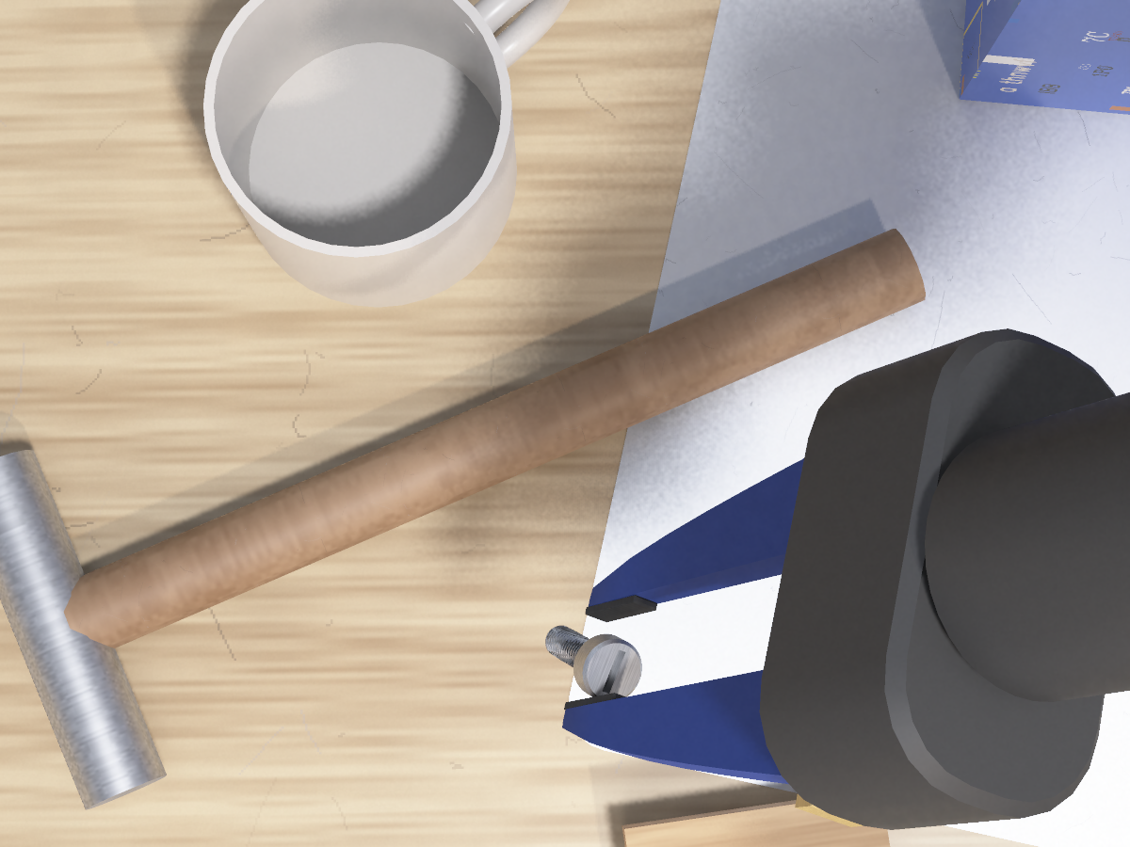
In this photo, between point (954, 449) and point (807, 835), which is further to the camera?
point (807, 835)

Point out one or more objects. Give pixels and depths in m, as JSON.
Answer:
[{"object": "bolt", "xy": [597, 661], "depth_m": 0.589}]

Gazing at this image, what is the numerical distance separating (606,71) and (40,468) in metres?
0.222

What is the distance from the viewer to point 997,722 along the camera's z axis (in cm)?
45.9

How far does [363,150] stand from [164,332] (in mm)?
87

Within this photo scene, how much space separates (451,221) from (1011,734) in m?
0.317

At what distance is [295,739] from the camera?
802mm

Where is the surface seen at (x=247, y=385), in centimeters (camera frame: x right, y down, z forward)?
(-10.2, -1.2, 81.5)

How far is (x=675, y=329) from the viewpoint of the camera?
0.796m

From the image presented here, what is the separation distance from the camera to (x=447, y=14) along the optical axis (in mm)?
762

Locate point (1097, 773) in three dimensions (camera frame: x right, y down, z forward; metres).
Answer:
(0.167, 0.110, 0.801)

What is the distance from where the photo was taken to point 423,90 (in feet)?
2.700

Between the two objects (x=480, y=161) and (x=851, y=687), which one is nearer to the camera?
(x=851, y=687)

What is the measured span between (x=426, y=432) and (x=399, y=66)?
0.123m

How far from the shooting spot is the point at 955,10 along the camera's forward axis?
2.723 ft

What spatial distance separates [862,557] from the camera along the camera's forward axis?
470 mm

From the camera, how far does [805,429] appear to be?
81.4cm

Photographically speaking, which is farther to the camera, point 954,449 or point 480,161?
point 480,161
